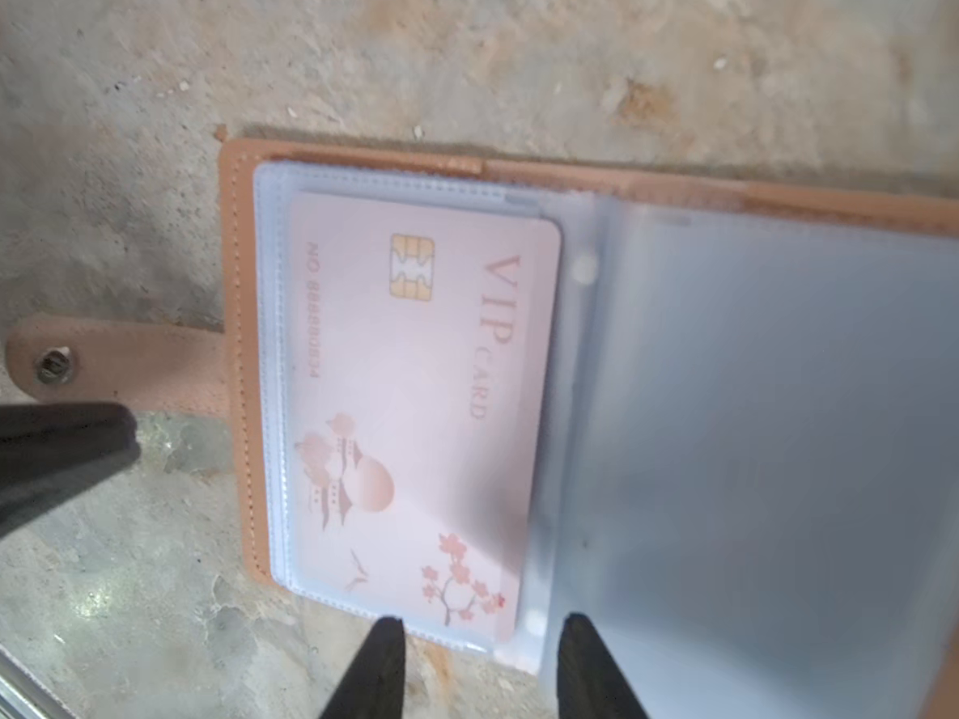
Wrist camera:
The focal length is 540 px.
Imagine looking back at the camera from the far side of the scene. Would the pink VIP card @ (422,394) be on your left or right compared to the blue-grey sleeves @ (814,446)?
right
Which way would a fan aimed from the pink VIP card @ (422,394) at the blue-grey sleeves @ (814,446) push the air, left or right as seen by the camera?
right
